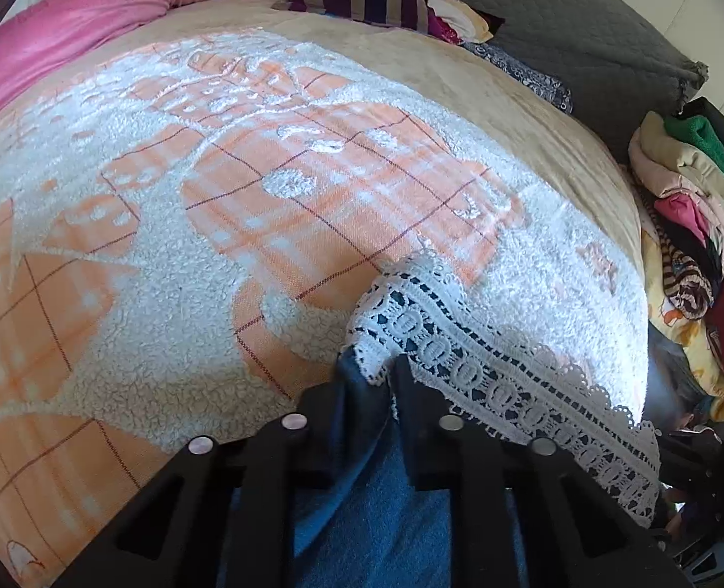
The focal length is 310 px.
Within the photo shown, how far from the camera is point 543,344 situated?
0.15 meters

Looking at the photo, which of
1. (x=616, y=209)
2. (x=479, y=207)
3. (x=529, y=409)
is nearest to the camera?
(x=529, y=409)

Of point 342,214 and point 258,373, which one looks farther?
point 342,214

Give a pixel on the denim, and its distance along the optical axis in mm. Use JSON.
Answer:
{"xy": [375, 497], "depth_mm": 91}

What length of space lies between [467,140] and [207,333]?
0.909 ft

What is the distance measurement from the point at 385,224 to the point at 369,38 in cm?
49.8

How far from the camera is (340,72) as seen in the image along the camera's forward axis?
0.26 metres

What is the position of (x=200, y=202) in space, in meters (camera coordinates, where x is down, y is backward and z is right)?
(-0.049, -0.145, -0.088)

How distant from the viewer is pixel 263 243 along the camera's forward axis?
0.14 metres

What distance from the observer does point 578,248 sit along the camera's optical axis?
23.2 centimetres

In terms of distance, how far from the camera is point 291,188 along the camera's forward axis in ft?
0.54

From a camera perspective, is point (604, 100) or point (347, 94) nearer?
point (347, 94)

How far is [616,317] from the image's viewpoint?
0.648ft

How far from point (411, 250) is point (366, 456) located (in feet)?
0.35

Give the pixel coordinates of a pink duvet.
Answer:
[101, 14]

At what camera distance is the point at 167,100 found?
18.2 centimetres

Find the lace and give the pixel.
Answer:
[475, 359]

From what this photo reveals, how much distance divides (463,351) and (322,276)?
72mm

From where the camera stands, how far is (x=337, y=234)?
0.515 feet

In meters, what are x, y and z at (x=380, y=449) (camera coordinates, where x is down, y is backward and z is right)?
(0.055, -0.098, 0.006)
